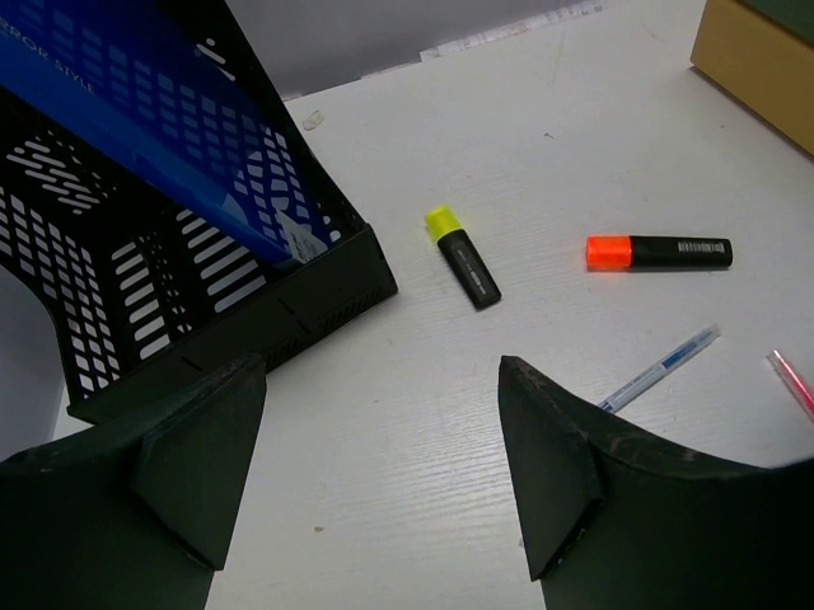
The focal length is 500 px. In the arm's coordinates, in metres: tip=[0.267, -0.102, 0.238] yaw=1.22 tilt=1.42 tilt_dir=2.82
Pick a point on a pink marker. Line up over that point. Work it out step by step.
Pink marker: pixel (795, 384)
Where the gripper would land: (456, 501)
Error right in the picture: about 0.234 m
Error up in the picture: about 0.065 m
Picture right, in the arm's axes = (cos(yaw), sin(yaw)) = (cos(1.22), sin(1.22)) = (0.344, 0.939)
Picture up, in the arm's axes = (-sin(yaw), cos(yaw)) = (-0.939, 0.344)
Move = error right * picture right + error up * picture up = 0.234 * (0.344, 0.939) + 0.065 * (-0.939, 0.344) = (0.019, 0.242) m
New position = tip + move = (0.267, -0.102) + (0.019, 0.242) = (0.286, 0.140) m
Length of the move = sqrt(0.019^2 + 0.242^2) = 0.243 m
Lined up before moving (within 0.02 m)? 0.243 >= 0.02, so no
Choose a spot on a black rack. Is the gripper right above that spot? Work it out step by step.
Black rack: pixel (145, 331)
Where the gripper would land: (456, 501)
Error right in the picture: about -0.292 m
Error up in the picture: about 0.167 m
Picture right, in the arm's axes = (cos(yaw), sin(yaw)) = (cos(1.22), sin(1.22)) = (0.344, 0.939)
Picture up, in the arm's axes = (-sin(yaw), cos(yaw)) = (-0.939, 0.344)
Move = error right * picture right + error up * picture up = -0.292 * (0.344, 0.939) + 0.167 * (-0.939, 0.344) = (-0.257, -0.217) m
New position = tip + move = (0.267, -0.102) + (-0.257, -0.217) = (0.010, -0.319) m
Length of the move = sqrt((-0.257)^2 + (-0.217)^2) = 0.336 m
Lined up (within 0.02 m)? 0.336 >= 0.02, so no
